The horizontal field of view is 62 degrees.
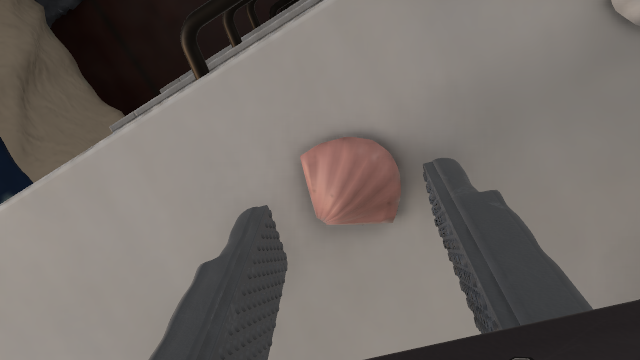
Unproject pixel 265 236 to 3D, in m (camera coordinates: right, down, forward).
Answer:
(-0.017, 0.018, 0.168)

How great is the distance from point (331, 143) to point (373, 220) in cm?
3.6

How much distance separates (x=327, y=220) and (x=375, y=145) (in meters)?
0.035

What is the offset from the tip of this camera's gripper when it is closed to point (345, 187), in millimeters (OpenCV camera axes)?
(-2, -9, 19)

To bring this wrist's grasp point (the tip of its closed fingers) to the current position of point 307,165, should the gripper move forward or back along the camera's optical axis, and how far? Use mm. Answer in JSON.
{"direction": "forward", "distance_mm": 25}

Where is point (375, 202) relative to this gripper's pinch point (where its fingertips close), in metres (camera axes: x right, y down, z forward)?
(0.011, -0.003, 0.025)

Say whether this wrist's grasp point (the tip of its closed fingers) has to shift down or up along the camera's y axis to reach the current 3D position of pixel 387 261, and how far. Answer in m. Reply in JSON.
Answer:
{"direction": "down", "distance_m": 0.022}

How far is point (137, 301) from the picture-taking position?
0.238m

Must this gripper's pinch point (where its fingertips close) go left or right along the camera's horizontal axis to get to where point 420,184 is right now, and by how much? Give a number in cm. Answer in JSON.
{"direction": "right", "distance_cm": 2.9}

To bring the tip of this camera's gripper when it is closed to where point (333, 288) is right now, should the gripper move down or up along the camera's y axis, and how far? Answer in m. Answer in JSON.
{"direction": "down", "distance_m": 0.035}

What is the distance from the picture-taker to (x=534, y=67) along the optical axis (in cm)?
19.9

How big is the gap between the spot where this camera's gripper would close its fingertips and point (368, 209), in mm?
27

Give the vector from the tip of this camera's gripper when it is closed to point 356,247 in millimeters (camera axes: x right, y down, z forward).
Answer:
(4, 16, 41)

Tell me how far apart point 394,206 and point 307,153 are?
0.041 metres

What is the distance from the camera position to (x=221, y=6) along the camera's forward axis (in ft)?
0.977

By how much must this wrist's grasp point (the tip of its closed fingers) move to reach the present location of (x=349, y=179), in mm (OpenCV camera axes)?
(0, -12, 19)

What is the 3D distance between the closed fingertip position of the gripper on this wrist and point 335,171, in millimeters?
27

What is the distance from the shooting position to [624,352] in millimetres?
62

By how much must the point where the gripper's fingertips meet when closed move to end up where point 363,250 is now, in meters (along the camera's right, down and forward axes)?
(0.007, 0.018, 0.041)

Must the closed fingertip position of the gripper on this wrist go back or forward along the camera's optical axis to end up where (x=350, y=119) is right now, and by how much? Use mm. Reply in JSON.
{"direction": "forward", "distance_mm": 23}
